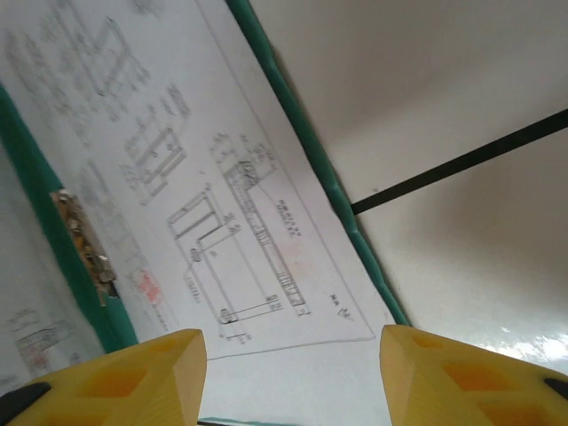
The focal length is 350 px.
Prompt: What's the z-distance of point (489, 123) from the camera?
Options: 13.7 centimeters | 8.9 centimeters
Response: 8.9 centimeters

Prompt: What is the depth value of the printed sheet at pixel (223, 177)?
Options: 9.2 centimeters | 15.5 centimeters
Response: 15.5 centimeters

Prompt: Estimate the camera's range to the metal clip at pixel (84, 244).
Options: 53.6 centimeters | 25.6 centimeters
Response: 25.6 centimeters

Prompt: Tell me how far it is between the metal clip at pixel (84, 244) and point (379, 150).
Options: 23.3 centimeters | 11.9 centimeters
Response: 23.3 centimeters

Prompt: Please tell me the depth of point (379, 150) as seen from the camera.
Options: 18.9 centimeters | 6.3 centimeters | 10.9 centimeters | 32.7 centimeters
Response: 10.9 centimeters

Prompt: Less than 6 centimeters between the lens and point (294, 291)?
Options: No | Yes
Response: No

